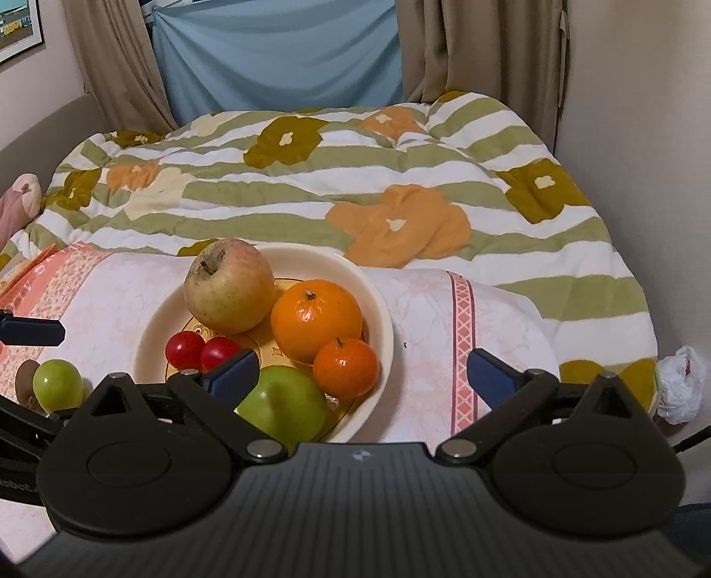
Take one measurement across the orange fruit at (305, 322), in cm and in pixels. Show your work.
Physical span ≈ 5.9 cm
Edges: (274, 340), (352, 296)
Span in the image = √((352 - 274)² + (340 - 296)²) = 90 px
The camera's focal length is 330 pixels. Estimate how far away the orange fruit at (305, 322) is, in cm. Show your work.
Distance from the camera = focal length · physical span / span in the image = 330 · 5.9 / 90 = 21.6 cm
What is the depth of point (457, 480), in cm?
4.8
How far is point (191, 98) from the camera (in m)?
1.31
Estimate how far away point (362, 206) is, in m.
0.68
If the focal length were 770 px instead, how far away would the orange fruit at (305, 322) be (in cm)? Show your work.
Distance from the camera = focal length · physical span / span in the image = 770 · 5.9 / 90 = 50.5 cm
